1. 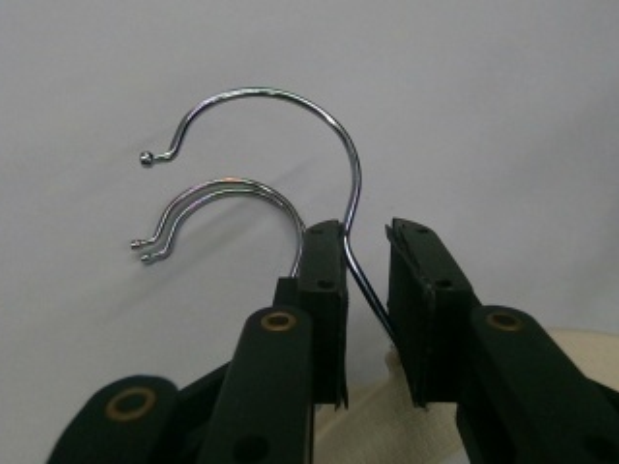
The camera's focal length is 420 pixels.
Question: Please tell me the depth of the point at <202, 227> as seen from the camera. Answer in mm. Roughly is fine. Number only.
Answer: 142

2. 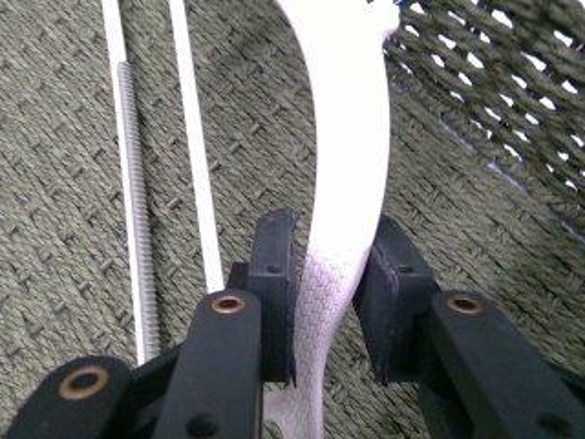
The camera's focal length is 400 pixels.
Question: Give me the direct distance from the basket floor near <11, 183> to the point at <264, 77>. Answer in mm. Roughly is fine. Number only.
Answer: 130

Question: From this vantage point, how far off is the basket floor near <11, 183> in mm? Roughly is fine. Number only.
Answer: 184

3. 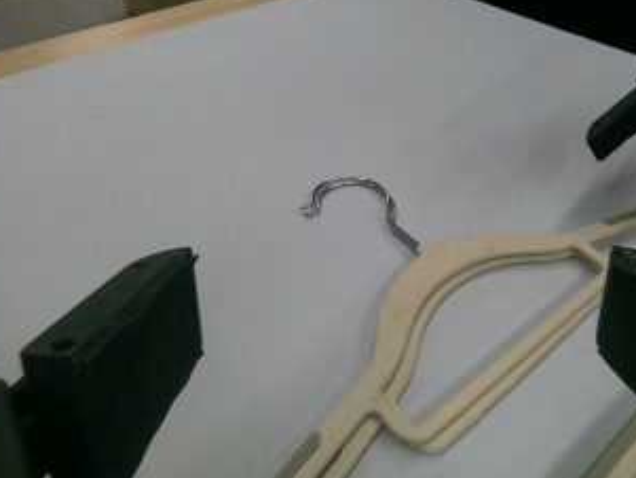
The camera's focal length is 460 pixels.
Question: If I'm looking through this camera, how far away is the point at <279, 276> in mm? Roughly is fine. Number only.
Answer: 237

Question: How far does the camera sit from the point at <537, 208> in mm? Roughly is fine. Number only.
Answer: 278

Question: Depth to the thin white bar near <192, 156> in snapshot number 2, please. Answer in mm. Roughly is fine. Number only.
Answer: 179

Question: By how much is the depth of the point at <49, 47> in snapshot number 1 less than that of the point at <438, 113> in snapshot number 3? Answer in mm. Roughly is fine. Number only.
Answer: 187

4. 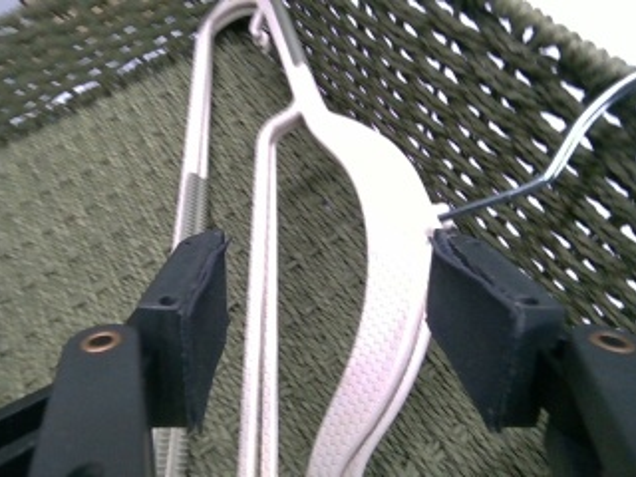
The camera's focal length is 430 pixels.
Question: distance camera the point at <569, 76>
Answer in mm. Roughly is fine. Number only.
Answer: 126

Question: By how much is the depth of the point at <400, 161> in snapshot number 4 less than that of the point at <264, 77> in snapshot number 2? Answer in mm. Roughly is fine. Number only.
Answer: 37

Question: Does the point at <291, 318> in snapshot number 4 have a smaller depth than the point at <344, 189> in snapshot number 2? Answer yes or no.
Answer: No.

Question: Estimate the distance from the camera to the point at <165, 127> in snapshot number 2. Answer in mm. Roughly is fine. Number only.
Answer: 184

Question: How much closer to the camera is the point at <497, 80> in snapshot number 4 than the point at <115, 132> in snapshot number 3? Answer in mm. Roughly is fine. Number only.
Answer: 176

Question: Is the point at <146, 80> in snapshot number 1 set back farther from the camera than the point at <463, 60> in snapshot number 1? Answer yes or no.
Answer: No.

